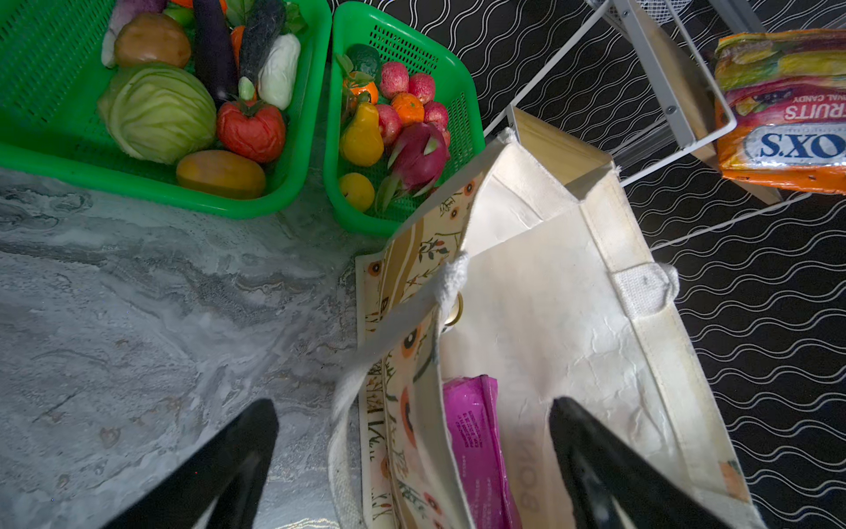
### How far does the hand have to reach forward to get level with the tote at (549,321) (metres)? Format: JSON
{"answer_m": 0.168}

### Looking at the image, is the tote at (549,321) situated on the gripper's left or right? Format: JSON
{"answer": "right"}

